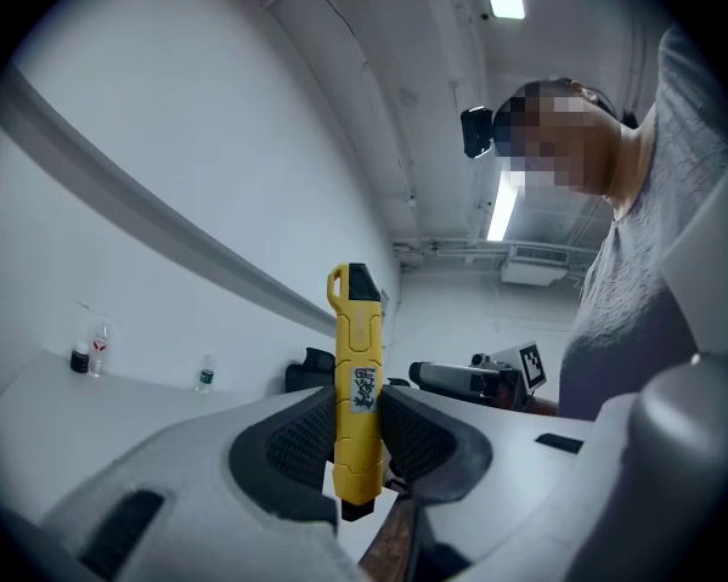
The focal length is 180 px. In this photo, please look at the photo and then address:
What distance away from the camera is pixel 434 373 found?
0.631 feet

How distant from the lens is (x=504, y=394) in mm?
173

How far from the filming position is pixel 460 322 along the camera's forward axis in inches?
114.55

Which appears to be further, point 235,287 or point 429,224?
point 429,224

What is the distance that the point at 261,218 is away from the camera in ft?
2.860

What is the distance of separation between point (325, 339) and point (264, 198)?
4.358 ft

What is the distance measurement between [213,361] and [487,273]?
3.930 meters

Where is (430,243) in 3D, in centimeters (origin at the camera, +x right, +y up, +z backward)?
(97.7, 69.6, -258.0)

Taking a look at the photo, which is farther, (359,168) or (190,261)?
(359,168)

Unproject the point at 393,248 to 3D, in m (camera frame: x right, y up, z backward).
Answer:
(0.489, 0.714, -3.026)

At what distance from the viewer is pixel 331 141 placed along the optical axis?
1.325m

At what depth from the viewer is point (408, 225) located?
259.0 cm

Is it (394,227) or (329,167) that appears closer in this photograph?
(329,167)

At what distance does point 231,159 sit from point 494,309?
145.43 inches

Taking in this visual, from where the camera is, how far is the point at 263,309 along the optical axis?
109.2 centimetres

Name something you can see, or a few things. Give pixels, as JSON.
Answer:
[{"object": "yellow knife", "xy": [356, 371]}]

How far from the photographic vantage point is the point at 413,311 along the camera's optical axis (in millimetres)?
3245

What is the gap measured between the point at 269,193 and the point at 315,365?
121.5 cm
